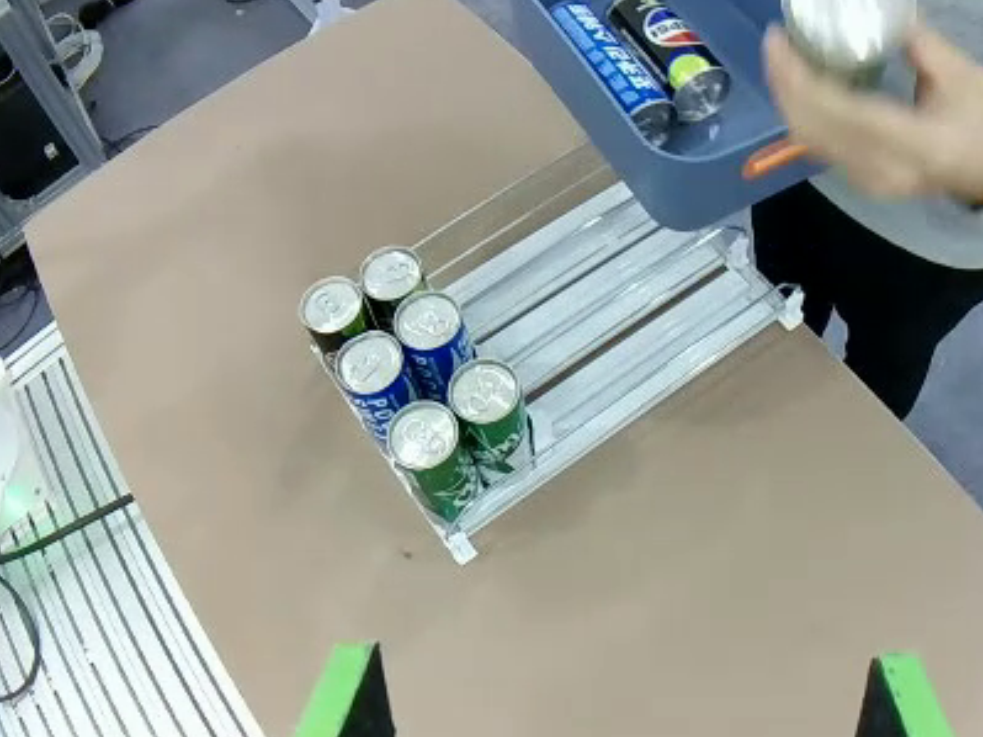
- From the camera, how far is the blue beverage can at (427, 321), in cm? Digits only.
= 64.6
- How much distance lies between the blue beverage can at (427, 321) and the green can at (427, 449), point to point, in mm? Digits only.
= 102
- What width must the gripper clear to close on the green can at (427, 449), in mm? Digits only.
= 45
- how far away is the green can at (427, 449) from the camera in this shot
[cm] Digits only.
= 60.6
